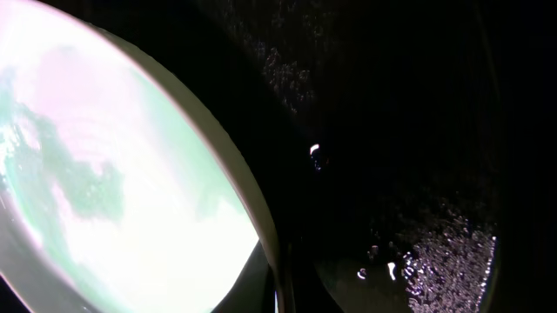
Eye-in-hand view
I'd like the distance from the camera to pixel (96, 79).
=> approx. 10.8cm
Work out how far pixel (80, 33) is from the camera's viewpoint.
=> approx. 10.3cm
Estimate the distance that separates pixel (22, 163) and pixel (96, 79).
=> approx. 8.3cm
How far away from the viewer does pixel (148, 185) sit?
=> approx. 11.6cm
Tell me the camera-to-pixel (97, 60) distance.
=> approx. 10.5cm
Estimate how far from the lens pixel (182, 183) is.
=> approx. 10.8cm
